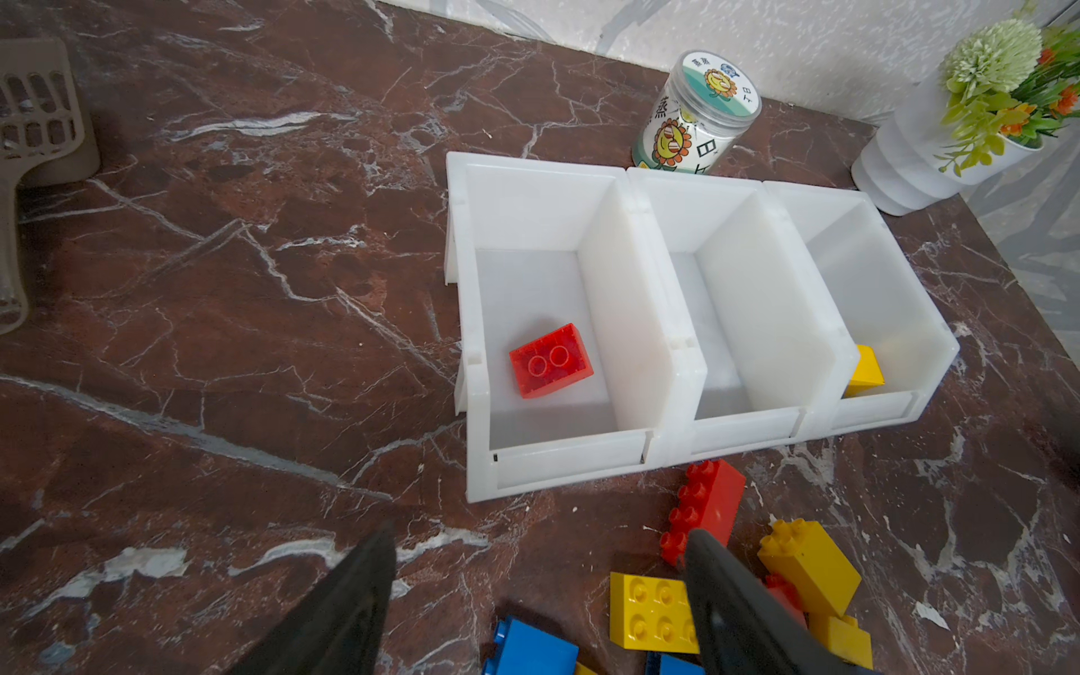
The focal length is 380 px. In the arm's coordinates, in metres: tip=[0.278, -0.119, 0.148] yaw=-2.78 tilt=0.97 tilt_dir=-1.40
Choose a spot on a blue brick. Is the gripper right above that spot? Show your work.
Blue brick: pixel (530, 652)
Going straight down, the gripper lands at: (467, 551)
Error right in the picture ≈ 0.033 m
Error up in the picture ≈ -0.042 m
Picture right, in the arm's axes = (cos(yaw), sin(yaw)) = (cos(-2.78), sin(-2.78)) = (-0.935, -0.354)
Picture up, in the arm's axes = (-sin(yaw), cos(yaw)) = (0.354, -0.935)
Move = error right * picture right + error up * picture up = 0.033 * (-0.935, -0.354) + (-0.042) * (0.354, -0.935) = (-0.046, 0.028) m
Target = tip + move = (0.278, -0.119) + (-0.046, 0.028) = (0.232, -0.091) m
Length of the move = sqrt((-0.046)^2 + 0.028^2) = 0.054 m
Lined up (within 0.02 m)? 0.054 >= 0.02, so no
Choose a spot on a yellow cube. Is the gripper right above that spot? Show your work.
Yellow cube: pixel (838, 634)
Going straight down, the gripper lands at: (467, 551)
Error right in the picture ≈ 0.231 m
Error up in the picture ≈ -0.046 m
Picture right, in the arm's axes = (cos(yaw), sin(yaw)) = (cos(-2.78), sin(-2.78)) = (-0.935, -0.354)
Picture up, in the arm's axes = (-sin(yaw), cos(yaw)) = (0.354, -0.935)
Move = error right * picture right + error up * picture up = 0.231 * (-0.935, -0.354) + (-0.046) * (0.354, -0.935) = (-0.232, -0.039) m
Target = tip + move = (0.278, -0.119) + (-0.232, -0.039) = (0.046, -0.158) m
Length of the move = sqrt((-0.232)^2 + (-0.039)^2) = 0.235 m
Lined up (within 0.02 m)? 0.235 >= 0.02, so no
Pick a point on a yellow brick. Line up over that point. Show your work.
Yellow brick: pixel (800, 554)
Going straight down, the gripper lands at: (467, 551)
Error right in the picture ≈ 0.200 m
Error up in the picture ≈ -0.004 m
Picture right, in the arm's axes = (cos(yaw), sin(yaw)) = (cos(-2.78), sin(-2.78)) = (-0.935, -0.354)
Picture up, in the arm's axes = (-sin(yaw), cos(yaw)) = (0.354, -0.935)
Move = error right * picture right + error up * picture up = 0.200 * (-0.935, -0.354) + (-0.004) * (0.354, -0.935) = (-0.188, -0.067) m
Target = tip + move = (0.278, -0.119) + (-0.188, -0.067) = (0.090, -0.186) m
Length of the move = sqrt((-0.188)^2 + (-0.067)^2) = 0.200 m
Lined up before the move (within 0.02 m)? 0.200 >= 0.02, so no
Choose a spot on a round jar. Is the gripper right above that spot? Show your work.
Round jar: pixel (706, 106)
Going straight down, the gripper lands at: (467, 551)
Error right in the picture ≈ 0.163 m
Error up in the picture ≈ 0.302 m
Picture right, in the arm's axes = (cos(yaw), sin(yaw)) = (cos(-2.78), sin(-2.78)) = (-0.935, -0.354)
Picture up, in the arm's axes = (-sin(yaw), cos(yaw)) = (0.354, -0.935)
Move = error right * picture right + error up * picture up = 0.163 * (-0.935, -0.354) + 0.302 * (0.354, -0.935) = (-0.045, -0.340) m
Target = tip + move = (0.278, -0.119) + (-0.045, -0.340) = (0.233, -0.459) m
Length of the move = sqrt((-0.045)^2 + (-0.340)^2) = 0.343 m
Lined up (within 0.02 m)? 0.343 >= 0.02, so no
